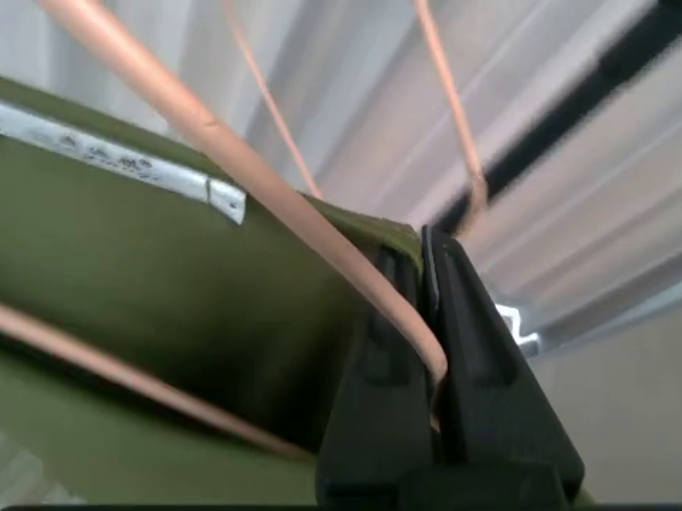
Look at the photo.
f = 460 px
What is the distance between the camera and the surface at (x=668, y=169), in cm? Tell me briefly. The camera is separated from the surface at (x=668, y=169) by 108.0 centimetres.
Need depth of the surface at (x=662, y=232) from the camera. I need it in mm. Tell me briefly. Looking through the camera, the surface at (x=662, y=232) is about 1237 millimetres away.
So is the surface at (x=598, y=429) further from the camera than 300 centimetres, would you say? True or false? False.
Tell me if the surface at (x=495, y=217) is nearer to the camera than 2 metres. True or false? True.
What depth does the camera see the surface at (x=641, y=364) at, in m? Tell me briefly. The distance between the lens and the surface at (x=641, y=364) is 1.169 metres.
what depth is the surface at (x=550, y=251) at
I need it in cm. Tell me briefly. Seen from the camera, the surface at (x=550, y=251) lies at a depth of 137.2 centimetres.
